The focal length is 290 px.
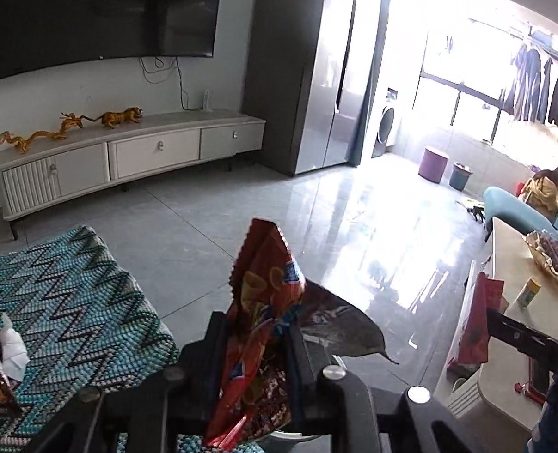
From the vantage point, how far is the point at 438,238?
1.773 metres

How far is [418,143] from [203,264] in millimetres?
3474

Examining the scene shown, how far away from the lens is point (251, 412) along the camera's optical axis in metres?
0.079

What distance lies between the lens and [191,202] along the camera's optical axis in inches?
60.95

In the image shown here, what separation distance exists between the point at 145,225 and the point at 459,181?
11.081 ft

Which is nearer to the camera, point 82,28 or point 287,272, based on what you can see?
point 287,272

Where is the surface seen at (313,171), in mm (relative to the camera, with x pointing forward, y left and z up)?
(2321, -286, 456)

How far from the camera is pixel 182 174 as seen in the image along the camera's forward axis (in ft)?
6.077

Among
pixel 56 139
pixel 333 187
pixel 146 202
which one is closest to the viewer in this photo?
pixel 56 139

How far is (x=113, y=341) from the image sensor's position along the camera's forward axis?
270 millimetres

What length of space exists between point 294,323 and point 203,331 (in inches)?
33.60

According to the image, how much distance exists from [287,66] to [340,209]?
42.37 inches

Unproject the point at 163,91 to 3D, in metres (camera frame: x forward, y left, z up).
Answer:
(1.608, 0.735, 0.906)

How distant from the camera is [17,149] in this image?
3.050 ft

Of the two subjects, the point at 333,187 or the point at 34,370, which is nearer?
the point at 34,370

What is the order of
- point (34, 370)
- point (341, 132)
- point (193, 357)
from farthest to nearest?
point (341, 132) → point (34, 370) → point (193, 357)

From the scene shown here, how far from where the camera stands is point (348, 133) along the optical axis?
2448 millimetres

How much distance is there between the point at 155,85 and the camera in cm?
153.7

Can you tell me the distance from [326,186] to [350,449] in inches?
83.69

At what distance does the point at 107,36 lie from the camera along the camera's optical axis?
109.1cm

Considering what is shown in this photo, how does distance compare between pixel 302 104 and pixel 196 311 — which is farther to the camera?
pixel 302 104

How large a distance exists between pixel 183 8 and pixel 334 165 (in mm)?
1857

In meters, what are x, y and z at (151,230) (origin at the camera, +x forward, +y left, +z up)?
(1.262, 0.607, -0.015)
